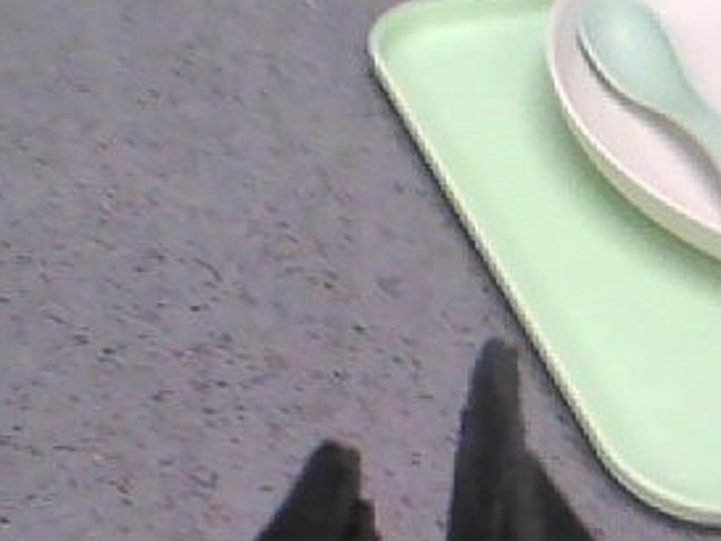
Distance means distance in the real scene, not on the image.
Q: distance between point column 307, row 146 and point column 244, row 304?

About 9 centimetres

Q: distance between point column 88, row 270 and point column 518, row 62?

About 20 centimetres

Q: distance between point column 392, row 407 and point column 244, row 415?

About 4 centimetres

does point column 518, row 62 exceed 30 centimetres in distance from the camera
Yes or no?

Yes

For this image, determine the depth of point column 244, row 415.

About 39 centimetres

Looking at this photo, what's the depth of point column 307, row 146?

About 49 centimetres

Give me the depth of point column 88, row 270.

About 44 centimetres

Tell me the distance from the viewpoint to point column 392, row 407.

About 40 centimetres

